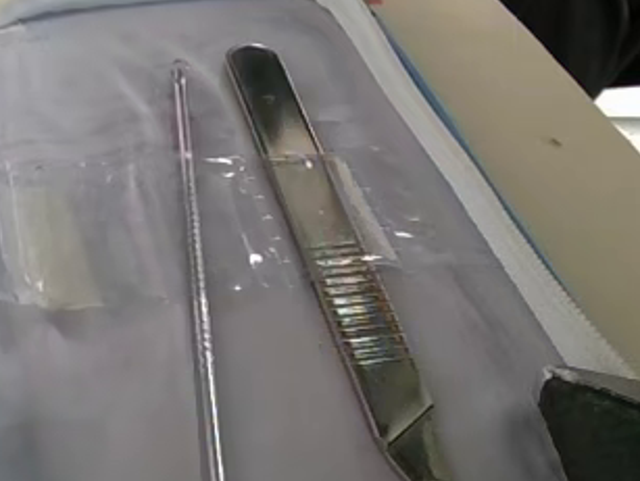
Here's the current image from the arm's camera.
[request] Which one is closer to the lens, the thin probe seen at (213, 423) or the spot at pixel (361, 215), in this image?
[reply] The thin probe seen at (213, 423).
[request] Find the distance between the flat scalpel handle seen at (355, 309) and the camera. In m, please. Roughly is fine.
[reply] 0.12 m.
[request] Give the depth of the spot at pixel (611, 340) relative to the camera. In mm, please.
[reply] 125 mm.
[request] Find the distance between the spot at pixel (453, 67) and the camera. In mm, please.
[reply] 184 mm.
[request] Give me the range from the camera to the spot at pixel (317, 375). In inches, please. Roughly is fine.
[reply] 4 in.
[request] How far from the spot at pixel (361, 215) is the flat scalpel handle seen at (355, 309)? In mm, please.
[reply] 21 mm.
